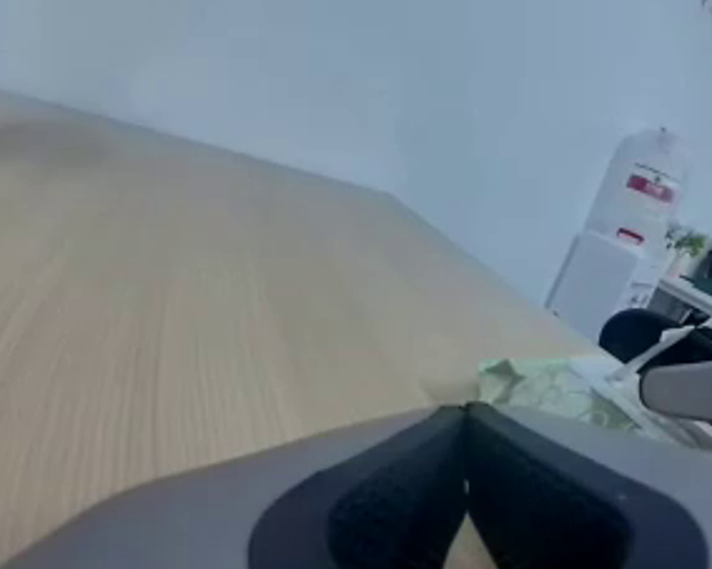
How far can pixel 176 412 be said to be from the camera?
185 mm

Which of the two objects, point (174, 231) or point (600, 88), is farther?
point (600, 88)

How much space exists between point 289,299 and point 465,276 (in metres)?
0.291

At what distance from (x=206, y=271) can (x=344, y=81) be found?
64.9 centimetres

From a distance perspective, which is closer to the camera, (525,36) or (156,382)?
(156,382)

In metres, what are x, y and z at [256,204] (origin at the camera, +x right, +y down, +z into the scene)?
(-0.137, -0.106, 0.521)

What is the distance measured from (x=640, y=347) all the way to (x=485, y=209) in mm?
618

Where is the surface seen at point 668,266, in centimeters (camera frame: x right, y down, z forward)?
(161.8, -4.5, 154.4)

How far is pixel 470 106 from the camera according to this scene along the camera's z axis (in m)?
0.904

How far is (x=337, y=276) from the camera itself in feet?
1.285

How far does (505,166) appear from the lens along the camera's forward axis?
1.035 meters

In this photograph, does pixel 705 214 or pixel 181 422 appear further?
pixel 705 214

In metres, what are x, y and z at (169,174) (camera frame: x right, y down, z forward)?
(-0.259, -0.141, 0.503)

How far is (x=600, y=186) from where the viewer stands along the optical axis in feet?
4.008

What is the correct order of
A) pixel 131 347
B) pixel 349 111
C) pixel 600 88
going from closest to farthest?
pixel 131 347, pixel 349 111, pixel 600 88

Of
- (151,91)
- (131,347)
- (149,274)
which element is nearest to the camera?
(131,347)

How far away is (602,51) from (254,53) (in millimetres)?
1100

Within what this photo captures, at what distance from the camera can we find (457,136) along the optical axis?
0.937 meters

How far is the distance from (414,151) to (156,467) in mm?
902

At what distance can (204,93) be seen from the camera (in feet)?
2.348

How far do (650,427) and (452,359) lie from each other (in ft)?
0.556

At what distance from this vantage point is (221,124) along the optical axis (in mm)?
755

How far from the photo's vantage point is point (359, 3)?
2.316 feet
